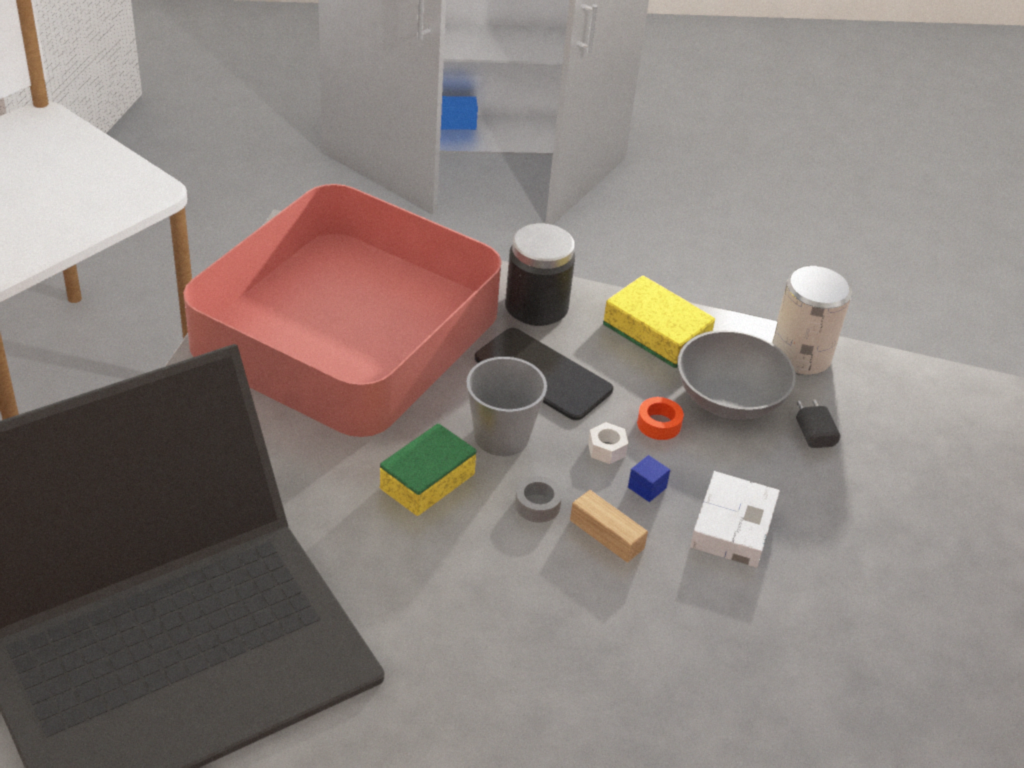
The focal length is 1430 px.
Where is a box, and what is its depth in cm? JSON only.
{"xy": [734, 519], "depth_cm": 146.9}
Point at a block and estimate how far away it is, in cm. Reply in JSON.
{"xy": [608, 526], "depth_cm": 144.7}
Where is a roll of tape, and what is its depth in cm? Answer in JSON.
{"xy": [538, 509], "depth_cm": 147.0}
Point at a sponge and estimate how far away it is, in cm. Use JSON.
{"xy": [427, 469], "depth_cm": 147.4}
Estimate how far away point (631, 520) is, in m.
1.455
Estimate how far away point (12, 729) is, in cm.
124.5
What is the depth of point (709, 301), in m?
3.074
